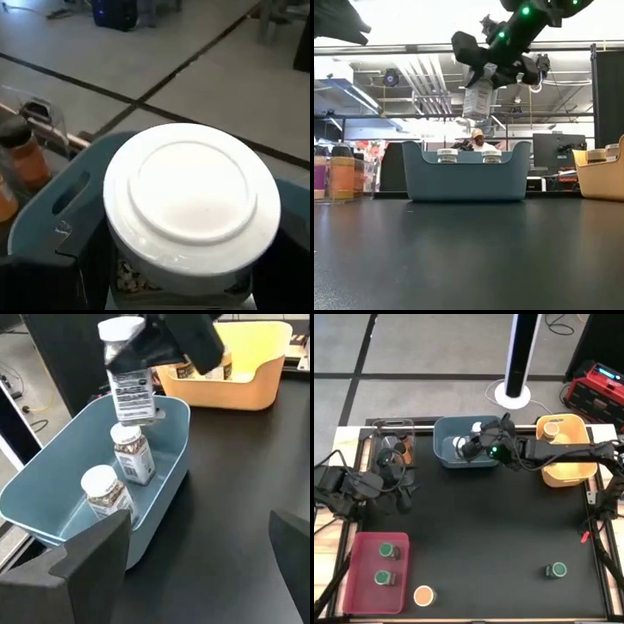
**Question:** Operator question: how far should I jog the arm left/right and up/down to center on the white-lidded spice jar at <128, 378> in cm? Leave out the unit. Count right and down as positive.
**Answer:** [-5.8, -4.8]

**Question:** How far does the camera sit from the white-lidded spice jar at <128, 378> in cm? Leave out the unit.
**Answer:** 28.1

